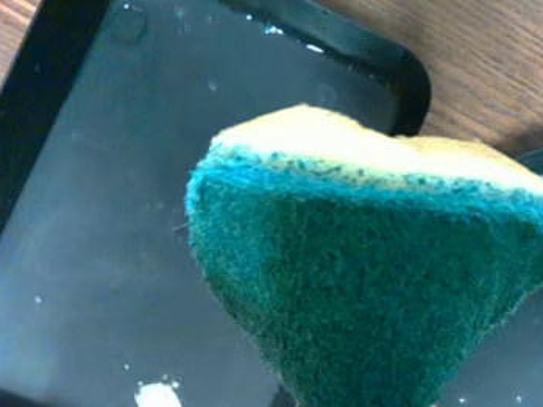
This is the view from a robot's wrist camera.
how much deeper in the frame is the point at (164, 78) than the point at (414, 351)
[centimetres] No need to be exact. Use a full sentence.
The point at (164, 78) is farther from the camera than the point at (414, 351) by 24 centimetres.

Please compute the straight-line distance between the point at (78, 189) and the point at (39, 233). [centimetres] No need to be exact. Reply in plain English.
Straight-line distance, the point at (78, 189) to the point at (39, 233): 3 centimetres.

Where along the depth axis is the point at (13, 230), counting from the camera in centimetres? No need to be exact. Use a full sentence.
Looking through the camera, the point at (13, 230) is about 30 centimetres away.

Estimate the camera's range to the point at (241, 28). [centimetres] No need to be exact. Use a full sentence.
Seen from the camera, the point at (241, 28) lies at a depth of 30 centimetres.

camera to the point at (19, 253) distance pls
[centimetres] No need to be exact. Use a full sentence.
The point at (19, 253) sits 30 centimetres from the camera.

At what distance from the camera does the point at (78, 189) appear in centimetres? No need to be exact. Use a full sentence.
The distance between the lens and the point at (78, 189) is 30 centimetres.

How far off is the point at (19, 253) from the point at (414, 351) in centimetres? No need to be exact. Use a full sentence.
The point at (19, 253) lies at a distance from the point at (414, 351) of about 28 centimetres.

